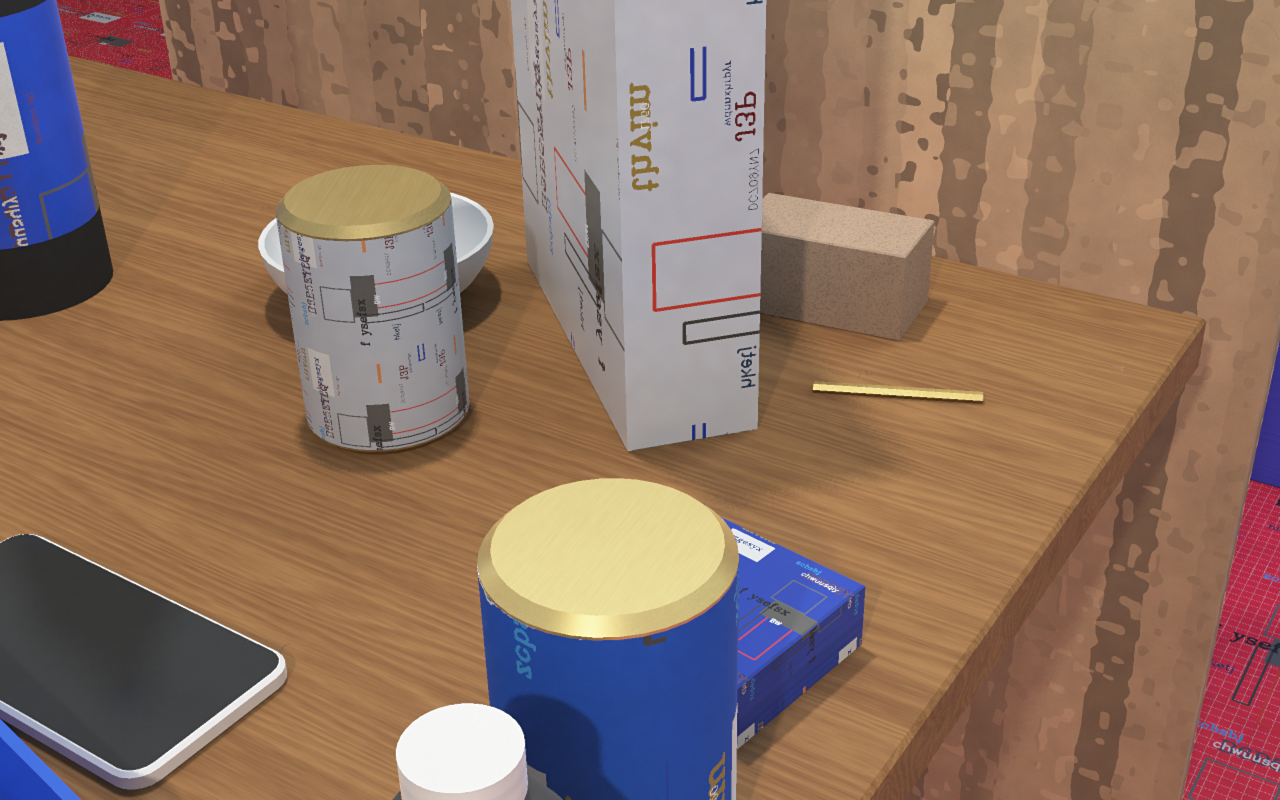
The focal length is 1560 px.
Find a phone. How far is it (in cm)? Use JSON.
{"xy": [117, 666], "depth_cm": 55.4}
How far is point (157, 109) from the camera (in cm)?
108.2
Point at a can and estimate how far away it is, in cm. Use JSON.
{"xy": [375, 307], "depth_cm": 64.7}
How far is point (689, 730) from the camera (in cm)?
43.5
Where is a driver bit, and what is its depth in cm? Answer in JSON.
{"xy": [898, 392], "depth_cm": 71.8}
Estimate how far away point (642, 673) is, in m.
0.416
